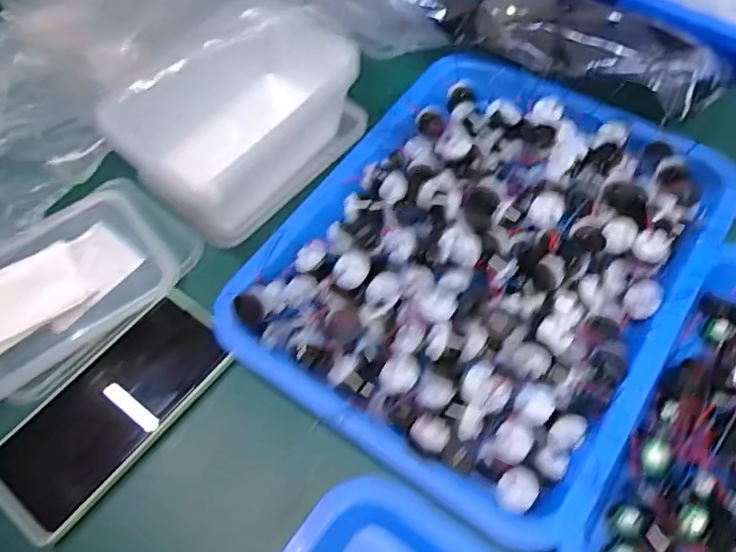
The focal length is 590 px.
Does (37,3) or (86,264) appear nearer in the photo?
(86,264)

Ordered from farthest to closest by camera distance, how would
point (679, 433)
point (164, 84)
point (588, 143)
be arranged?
point (588, 143), point (164, 84), point (679, 433)

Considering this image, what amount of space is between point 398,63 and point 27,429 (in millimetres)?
409

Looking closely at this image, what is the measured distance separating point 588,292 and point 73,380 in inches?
13.52

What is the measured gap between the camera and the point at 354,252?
0.382 metres

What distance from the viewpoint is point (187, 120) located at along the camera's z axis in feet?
1.433

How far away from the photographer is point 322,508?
324 millimetres

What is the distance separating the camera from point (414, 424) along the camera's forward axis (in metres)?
0.336

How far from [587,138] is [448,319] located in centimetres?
19.8

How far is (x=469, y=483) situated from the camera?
34.0cm

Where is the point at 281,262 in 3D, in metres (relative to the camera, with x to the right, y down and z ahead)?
(-0.061, -0.009, 0.412)

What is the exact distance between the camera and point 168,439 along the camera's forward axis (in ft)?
1.258

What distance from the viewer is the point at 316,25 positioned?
0.476 meters

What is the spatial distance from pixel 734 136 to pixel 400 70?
10.94 inches

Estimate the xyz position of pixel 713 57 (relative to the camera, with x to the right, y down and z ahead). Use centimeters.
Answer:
(27.9, -17.6, 48.3)

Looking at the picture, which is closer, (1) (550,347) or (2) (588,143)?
(1) (550,347)

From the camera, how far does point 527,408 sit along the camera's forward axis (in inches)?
13.47

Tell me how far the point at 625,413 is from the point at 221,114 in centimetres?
35.6

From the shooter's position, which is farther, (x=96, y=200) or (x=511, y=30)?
(x=511, y=30)

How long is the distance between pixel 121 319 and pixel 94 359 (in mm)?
32

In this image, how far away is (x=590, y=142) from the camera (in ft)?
1.457

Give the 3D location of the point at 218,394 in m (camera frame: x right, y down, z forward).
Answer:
(-0.103, 0.081, 0.399)

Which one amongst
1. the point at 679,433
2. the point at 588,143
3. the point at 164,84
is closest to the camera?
the point at 679,433
